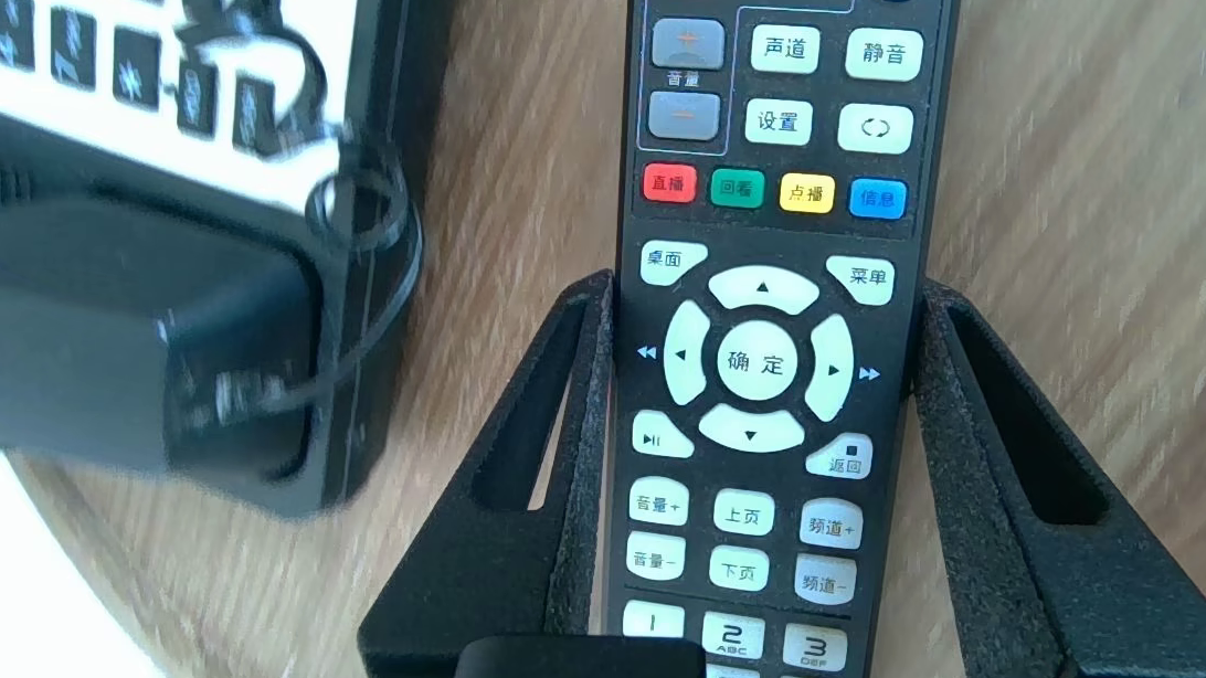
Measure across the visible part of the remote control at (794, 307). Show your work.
True size ≈ 4.8 cm
Opposite edges: (617, 298), (915, 314)
Size in pixels = √((915 − 617)² + (314 − 298)²) = 298 px
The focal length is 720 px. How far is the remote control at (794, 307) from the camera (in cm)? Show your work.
Depth = focal length × true size ÷ size in pixels = 720 × 4.8 ÷ 298 = 11.6 cm
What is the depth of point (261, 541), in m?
0.224
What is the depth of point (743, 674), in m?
0.130
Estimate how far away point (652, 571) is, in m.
0.129
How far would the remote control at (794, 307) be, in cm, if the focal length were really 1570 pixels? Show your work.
Depth = focal length × true size ÷ size in pixels = 1570 × 4.8 ÷ 298 = 25.3 cm
